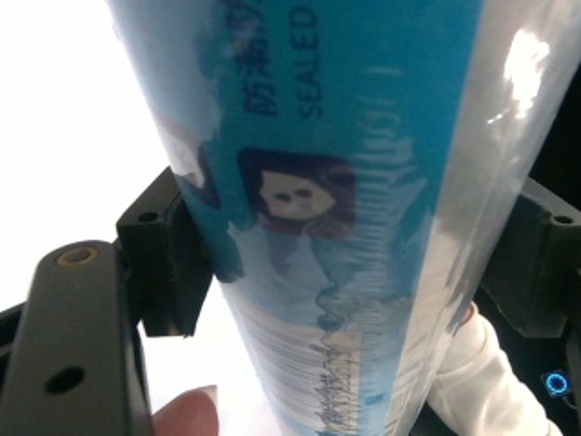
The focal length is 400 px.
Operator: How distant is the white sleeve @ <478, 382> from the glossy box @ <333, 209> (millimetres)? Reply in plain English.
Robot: Straight-line distance, the glossy box @ <333, 209> to the white sleeve @ <478, 382>: 342 millimetres.
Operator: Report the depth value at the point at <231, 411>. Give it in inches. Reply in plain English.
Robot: The z-distance from the camera to the point at <231, 411> is 10.5 inches.
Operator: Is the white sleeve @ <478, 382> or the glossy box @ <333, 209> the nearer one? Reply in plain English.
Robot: In the comparison between the white sleeve @ <478, 382> and the glossy box @ <333, 209>, the closer to the camera is the glossy box.
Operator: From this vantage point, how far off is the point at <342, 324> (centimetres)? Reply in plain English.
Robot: The point at <342, 324> has a depth from the camera of 8.1 centimetres.
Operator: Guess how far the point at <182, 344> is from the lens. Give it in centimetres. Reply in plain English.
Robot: The range from the camera to the point at <182, 344> is 26.4 centimetres.
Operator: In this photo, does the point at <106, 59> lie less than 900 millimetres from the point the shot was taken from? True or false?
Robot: True
